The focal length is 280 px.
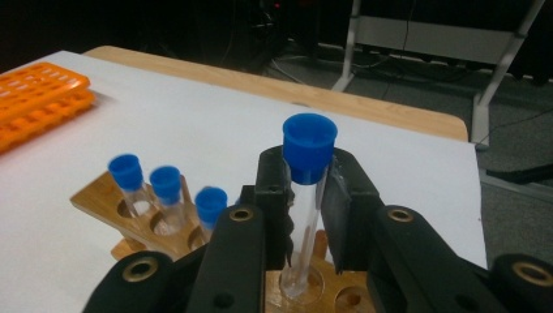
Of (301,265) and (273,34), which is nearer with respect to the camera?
(301,265)

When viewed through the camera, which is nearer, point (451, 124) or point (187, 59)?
point (451, 124)

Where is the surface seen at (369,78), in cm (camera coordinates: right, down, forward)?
(60.7, -50.0, 182.8)

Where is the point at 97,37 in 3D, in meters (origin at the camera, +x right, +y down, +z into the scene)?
(-0.857, -0.571, 1.350)

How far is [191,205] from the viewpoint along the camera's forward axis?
185 mm

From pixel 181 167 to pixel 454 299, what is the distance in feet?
1.062

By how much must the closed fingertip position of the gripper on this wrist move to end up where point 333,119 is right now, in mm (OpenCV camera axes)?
(73, -59, 295)

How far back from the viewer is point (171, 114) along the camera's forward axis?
1.392ft

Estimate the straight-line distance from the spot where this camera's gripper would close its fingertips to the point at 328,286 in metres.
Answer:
0.071

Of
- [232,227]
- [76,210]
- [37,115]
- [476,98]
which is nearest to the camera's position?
[232,227]

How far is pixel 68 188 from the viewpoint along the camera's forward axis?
0.316 m

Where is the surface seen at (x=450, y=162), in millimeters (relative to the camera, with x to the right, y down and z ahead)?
(208, 7, 335)

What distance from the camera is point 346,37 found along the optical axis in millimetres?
2070

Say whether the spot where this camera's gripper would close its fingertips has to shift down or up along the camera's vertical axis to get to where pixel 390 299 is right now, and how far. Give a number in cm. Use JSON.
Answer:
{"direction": "down", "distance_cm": 2.7}

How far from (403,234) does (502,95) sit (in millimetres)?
2077

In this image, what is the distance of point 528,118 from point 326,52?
1300 millimetres

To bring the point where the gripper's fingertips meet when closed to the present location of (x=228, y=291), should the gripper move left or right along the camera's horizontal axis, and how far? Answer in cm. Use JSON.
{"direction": "left", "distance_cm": 1.7}

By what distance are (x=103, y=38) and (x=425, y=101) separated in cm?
174.5

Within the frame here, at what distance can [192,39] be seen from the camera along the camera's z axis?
1631mm

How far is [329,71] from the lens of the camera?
1.927 meters

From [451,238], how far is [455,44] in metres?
1.532

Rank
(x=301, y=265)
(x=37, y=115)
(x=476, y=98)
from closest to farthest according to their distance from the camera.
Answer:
1. (x=301, y=265)
2. (x=37, y=115)
3. (x=476, y=98)

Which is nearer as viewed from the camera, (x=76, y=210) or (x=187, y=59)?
(x=76, y=210)

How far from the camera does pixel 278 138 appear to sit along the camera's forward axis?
1.233ft

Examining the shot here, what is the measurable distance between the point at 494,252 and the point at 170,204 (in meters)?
1.126

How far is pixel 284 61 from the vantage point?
205.4 cm

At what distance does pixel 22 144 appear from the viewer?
377 millimetres
